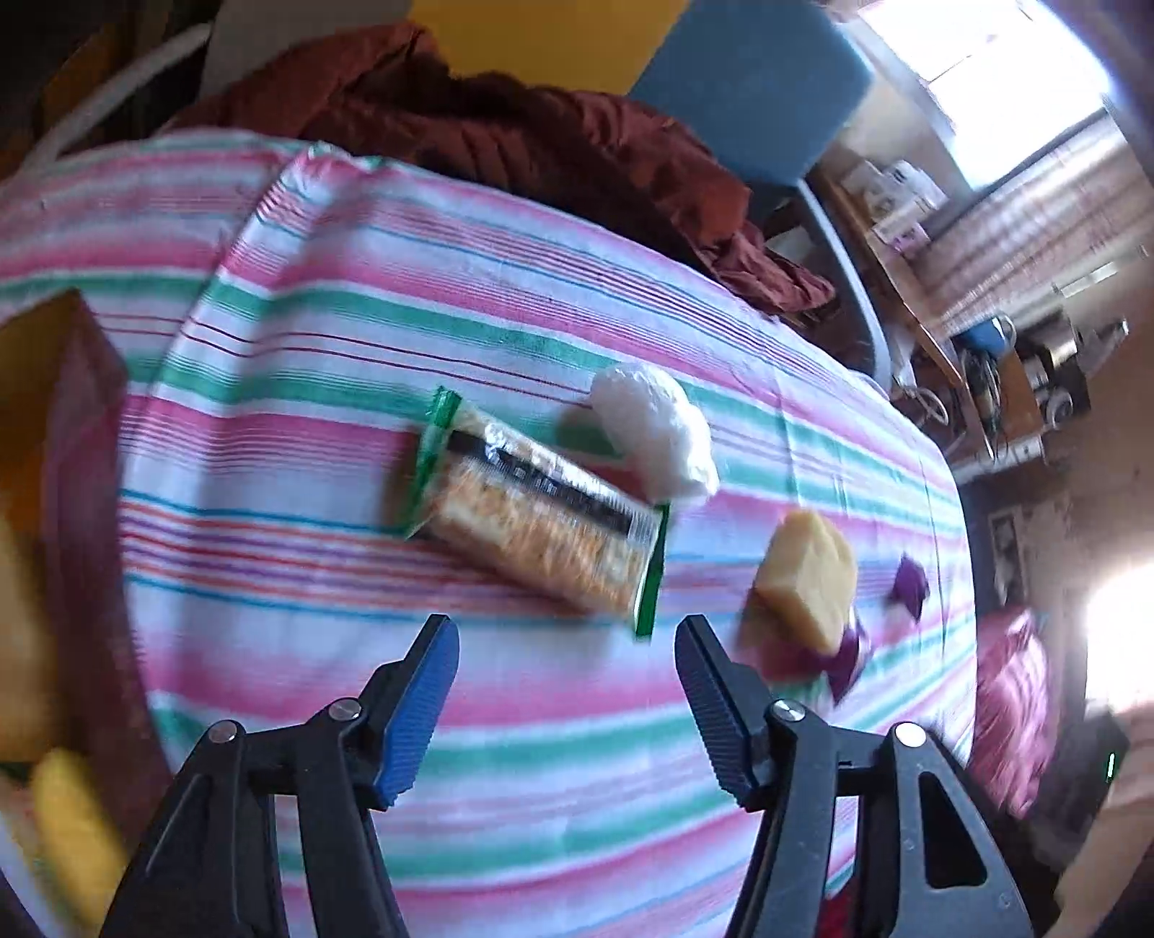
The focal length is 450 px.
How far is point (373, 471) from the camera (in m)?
0.154
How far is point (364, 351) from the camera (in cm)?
16.3
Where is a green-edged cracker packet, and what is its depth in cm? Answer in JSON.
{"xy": [495, 493], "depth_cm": 15.2}
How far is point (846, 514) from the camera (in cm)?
29.9
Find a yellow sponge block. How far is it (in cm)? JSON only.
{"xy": [807, 574], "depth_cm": 20.7}
